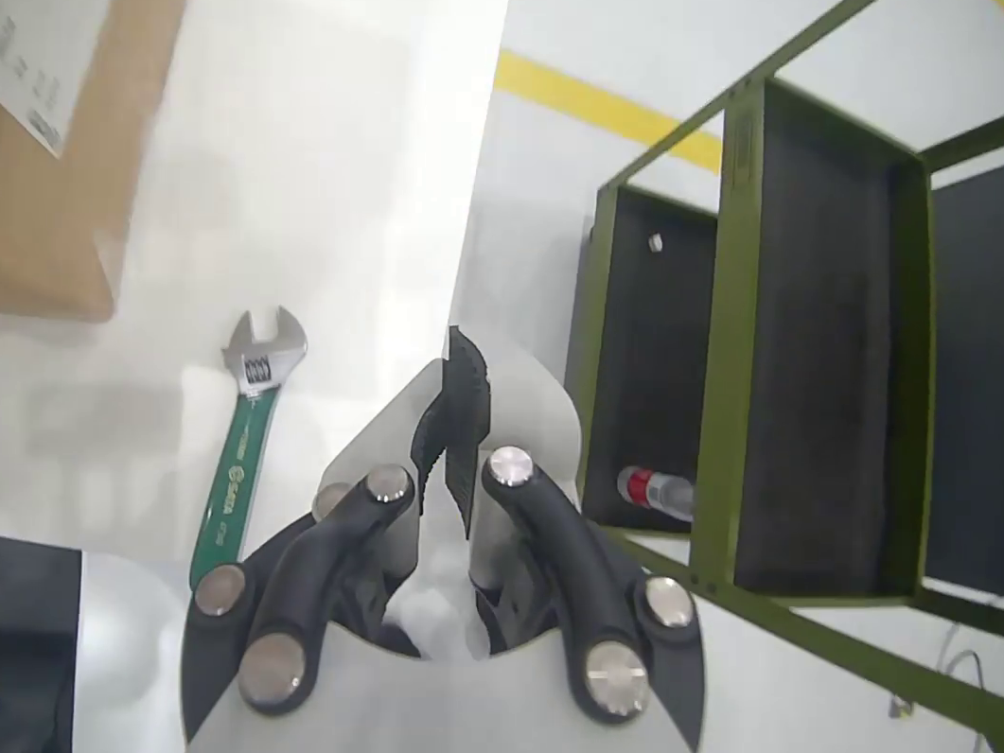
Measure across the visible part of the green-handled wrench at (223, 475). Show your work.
Physical size ≈ 14.6 cm
Endpoints: (190, 578), (279, 307)
Size in the image = √((279 − 190)² + (578 − 307)²) = 285 px
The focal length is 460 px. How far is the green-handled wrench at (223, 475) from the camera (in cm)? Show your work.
Distance = focal length × physical size / size in the image = 460 × 14.6 / 285 = 23.6 cm
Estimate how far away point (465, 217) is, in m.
0.282
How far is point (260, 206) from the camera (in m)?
0.256
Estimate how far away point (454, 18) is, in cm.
29.1
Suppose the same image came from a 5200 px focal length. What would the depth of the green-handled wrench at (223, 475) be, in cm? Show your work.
Distance = focal length × physical size / size in the image = 5200 × 14.6 / 285 = 266.4 cm
